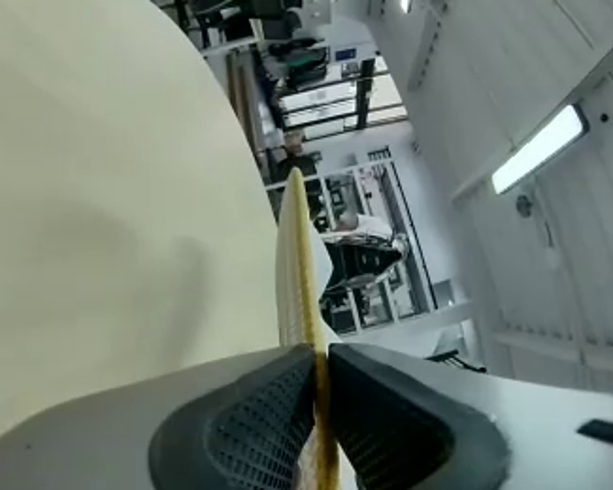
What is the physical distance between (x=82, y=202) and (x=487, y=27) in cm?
329.5

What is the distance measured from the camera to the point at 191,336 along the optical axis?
1.064ft

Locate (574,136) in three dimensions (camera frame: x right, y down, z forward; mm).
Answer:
(1637, -612, 1249)

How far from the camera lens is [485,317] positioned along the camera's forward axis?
3385 millimetres

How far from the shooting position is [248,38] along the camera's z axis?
2.238 metres

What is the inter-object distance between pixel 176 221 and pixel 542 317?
3.497 meters

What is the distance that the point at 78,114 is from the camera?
17.9 centimetres

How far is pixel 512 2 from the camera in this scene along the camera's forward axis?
1530mm

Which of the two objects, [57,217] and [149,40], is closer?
[57,217]

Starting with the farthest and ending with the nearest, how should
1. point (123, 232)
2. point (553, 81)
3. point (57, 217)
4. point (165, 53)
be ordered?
point (553, 81)
point (165, 53)
point (123, 232)
point (57, 217)

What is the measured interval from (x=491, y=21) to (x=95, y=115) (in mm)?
3201

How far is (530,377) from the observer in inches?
110.58

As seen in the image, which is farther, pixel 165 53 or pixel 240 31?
pixel 240 31

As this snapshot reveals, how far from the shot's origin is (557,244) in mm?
2056

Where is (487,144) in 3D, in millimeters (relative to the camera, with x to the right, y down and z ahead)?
(2017, -1082, 2693)

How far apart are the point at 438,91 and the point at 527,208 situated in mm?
2343

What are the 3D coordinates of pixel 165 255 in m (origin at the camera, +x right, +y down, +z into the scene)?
(-0.158, 0.014, 0.304)

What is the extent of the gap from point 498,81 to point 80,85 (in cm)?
317.4

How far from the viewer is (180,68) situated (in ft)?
1.333

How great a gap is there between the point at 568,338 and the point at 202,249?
3251 mm

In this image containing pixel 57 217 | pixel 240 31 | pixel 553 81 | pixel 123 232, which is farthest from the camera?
pixel 240 31

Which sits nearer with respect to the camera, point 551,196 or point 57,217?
point 57,217

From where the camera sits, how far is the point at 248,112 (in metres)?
3.699
